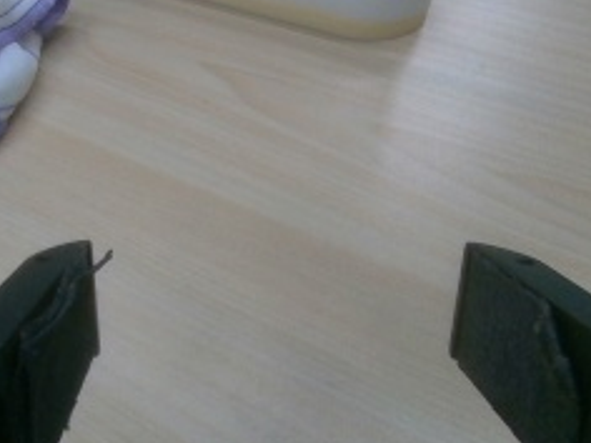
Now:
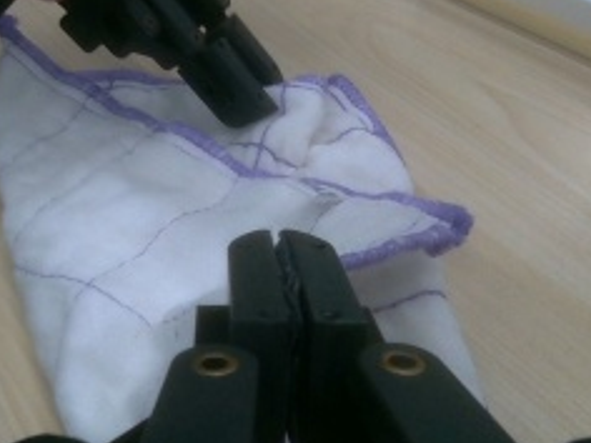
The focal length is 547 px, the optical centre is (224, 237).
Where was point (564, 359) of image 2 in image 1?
[320, 301]
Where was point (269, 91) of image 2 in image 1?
moved
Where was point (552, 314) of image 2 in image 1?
[301, 261]
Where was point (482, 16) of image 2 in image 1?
[194, 3]
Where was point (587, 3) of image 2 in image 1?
out of view
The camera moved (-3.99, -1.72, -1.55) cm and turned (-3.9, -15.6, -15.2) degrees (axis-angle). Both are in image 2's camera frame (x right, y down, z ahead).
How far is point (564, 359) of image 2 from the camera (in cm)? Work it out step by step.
Match in image 1: (320, 301)
Lens distortion: small
With the camera's turn undone = (320, 301) rotated by (3.9, 15.6, 15.2) degrees = (465, 313)
Parallax in x = 465 - 564 = -99 px
Pixels from centre = 465 - 224 = 241 px
Depth = (focal length · move right - pixels from centre · move ahead) / parallax = (547 · (-3.99) - 241 · (-1.55)) / (-99) = (-2182.53 - (-373.55)) / (-99) = -1808.98 / (-99) = 18.3 cm
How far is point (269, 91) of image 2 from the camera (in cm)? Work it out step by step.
Match in image 1: it moved, so can't triangulate
Estimated depth ≈ 23.8 cm
